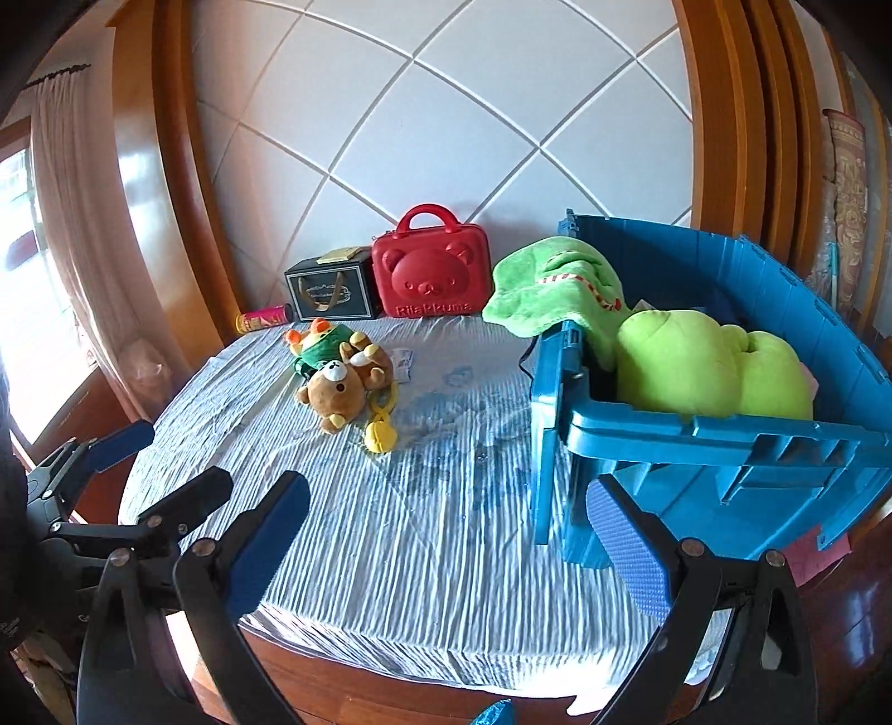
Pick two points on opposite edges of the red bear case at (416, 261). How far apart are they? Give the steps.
True size ≈ 29.4 cm
Endpoints: (373, 264), (489, 256)
Size in pixels = √((489 - 373)² + (264 - 256)²) = 116 px
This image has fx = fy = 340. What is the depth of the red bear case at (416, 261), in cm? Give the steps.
Depth = focal length × true size / size in pixels = 340 × 29.4 / 116 = 86.2 cm
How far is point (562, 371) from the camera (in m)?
0.190
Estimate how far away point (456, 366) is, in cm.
74.4
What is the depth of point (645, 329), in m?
0.211
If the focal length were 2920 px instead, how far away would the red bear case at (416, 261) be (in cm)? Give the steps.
Depth = focal length × true size / size in pixels = 2920 × 29.4 / 116 = 740.1 cm
